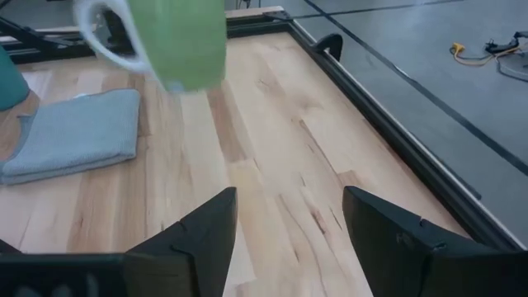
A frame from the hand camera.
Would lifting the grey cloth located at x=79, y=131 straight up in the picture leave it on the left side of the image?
yes
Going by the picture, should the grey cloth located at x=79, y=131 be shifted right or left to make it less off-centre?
right
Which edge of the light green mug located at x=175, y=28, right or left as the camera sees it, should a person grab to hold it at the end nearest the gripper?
right
